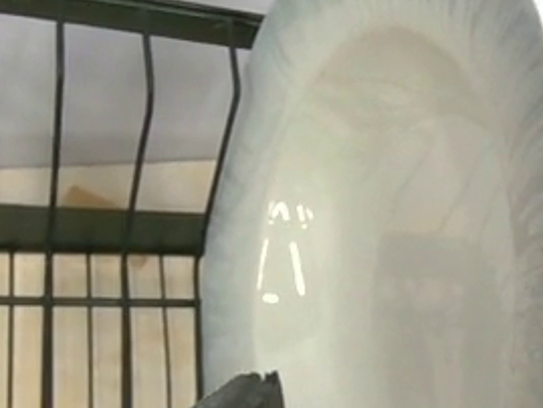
Q: Quick one: depth of the point at (418, 102)? Roughly is fine.
A: 20 centimeters
Q: For the point at (45, 174) and the point at (455, 132), which is farther from the camera?
A: The point at (45, 174)
Q: Checking: how far is the point at (319, 269) from my camera right now? Roughly is fine.
A: 24 centimeters
Q: In the actual world, the point at (45, 174) is how far from the point at (112, 63)? Roughly is fine.
A: 9 centimeters
